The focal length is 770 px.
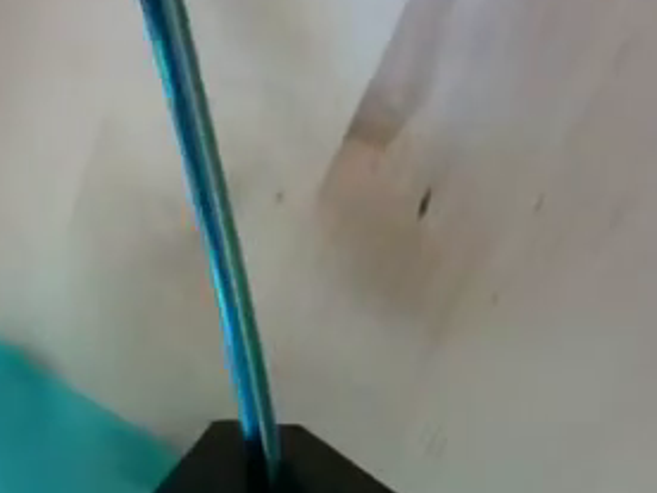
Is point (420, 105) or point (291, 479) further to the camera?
point (420, 105)

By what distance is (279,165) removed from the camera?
135 mm

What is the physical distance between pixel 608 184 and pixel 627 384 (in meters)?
0.032

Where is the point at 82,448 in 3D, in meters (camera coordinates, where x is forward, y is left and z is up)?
(0.143, 0.048, -0.040)

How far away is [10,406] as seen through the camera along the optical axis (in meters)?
0.145

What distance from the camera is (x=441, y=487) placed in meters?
0.142

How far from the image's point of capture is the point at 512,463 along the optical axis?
138 mm

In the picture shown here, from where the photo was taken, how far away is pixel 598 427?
0.435ft

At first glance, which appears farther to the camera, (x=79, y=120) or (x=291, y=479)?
(x=79, y=120)

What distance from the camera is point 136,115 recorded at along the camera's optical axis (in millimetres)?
139

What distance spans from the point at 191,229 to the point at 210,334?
0.068ft

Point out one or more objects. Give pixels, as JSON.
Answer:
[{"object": "slim blue-handled fork", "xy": [194, 175]}]

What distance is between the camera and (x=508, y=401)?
0.135 meters

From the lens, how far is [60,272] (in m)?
0.151

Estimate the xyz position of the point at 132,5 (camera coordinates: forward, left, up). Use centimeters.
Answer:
(13.4, 3.4, 4.1)

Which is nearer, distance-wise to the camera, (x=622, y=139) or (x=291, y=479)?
(x=291, y=479)

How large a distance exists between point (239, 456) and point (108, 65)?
0.262ft
